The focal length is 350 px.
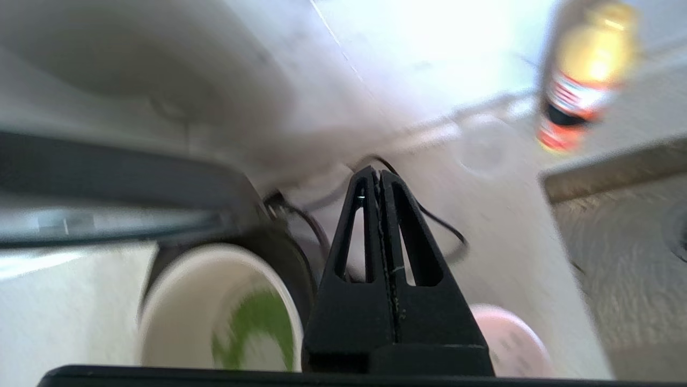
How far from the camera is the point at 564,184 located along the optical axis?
44.8 cm

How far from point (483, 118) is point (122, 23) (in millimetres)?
414

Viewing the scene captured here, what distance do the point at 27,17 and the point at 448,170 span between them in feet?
1.503

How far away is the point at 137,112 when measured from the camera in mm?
346

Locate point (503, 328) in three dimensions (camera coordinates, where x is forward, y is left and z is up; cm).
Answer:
(41.7, -19.1, -16.1)

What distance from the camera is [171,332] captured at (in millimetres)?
427

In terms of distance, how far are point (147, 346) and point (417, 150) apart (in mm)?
435

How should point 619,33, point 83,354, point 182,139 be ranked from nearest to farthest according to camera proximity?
point 619,33, point 182,139, point 83,354

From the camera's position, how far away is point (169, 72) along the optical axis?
0.307 meters

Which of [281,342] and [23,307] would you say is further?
[23,307]

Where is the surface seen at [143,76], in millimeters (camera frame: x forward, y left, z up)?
(304, 177, 105)

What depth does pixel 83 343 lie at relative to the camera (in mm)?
692

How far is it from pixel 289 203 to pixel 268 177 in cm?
5.1

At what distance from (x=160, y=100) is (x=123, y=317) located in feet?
1.726

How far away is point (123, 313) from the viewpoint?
2.197ft

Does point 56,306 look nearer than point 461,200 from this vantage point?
No

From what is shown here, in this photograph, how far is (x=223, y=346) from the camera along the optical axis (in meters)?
0.470

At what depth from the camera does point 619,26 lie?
266 millimetres

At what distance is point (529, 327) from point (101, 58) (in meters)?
0.510

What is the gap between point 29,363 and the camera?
740 millimetres

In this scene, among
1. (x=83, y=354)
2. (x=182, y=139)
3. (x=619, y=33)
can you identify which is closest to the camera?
(x=619, y=33)

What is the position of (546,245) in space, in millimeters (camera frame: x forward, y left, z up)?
(434, -253, -63)
